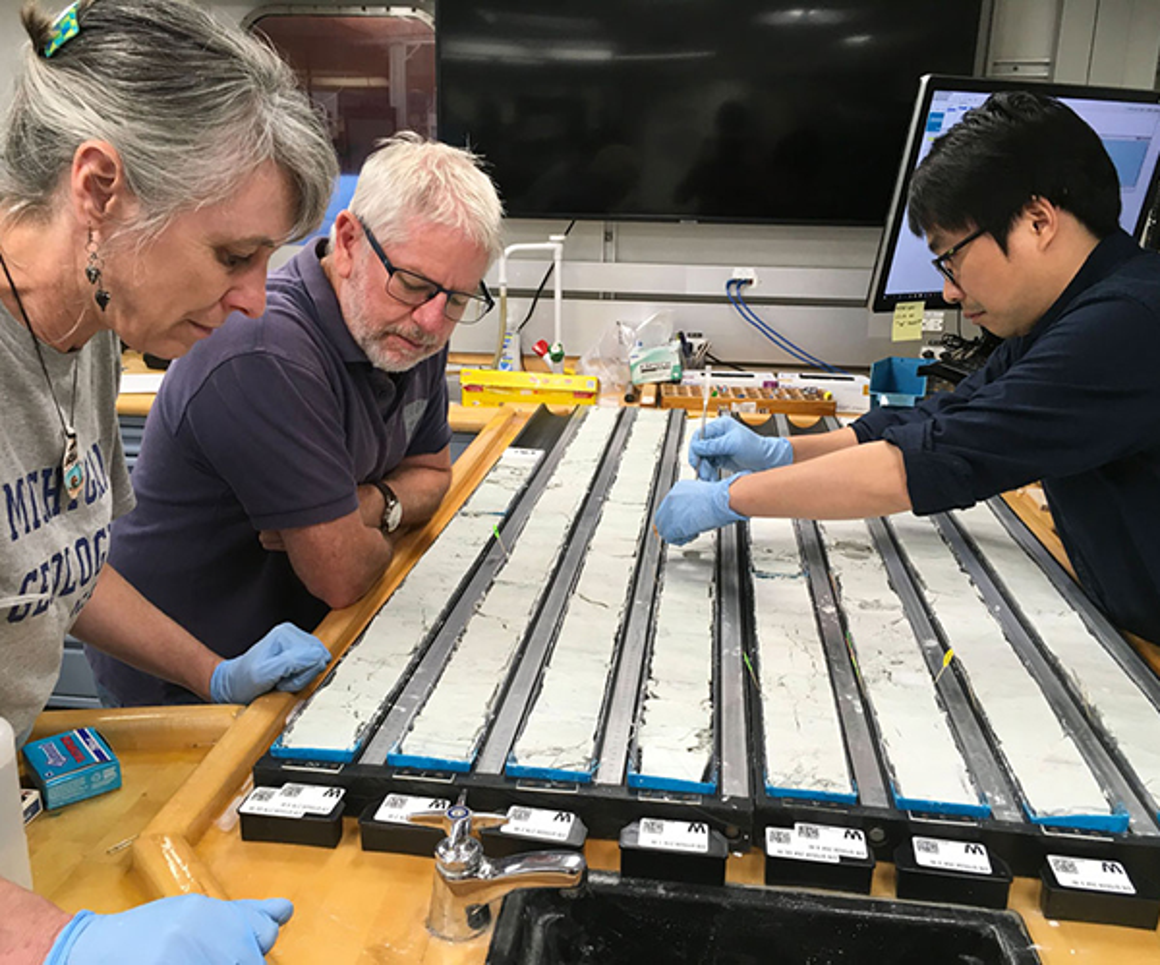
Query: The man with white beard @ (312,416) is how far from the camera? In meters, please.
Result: 1.43 m
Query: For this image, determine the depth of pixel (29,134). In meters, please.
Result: 1.07 m
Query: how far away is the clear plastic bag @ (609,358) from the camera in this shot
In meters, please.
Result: 2.68 m
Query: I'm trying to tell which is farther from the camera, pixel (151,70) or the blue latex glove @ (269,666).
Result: the blue latex glove @ (269,666)
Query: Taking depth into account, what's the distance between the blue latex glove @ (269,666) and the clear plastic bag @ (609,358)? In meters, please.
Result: 1.51 m
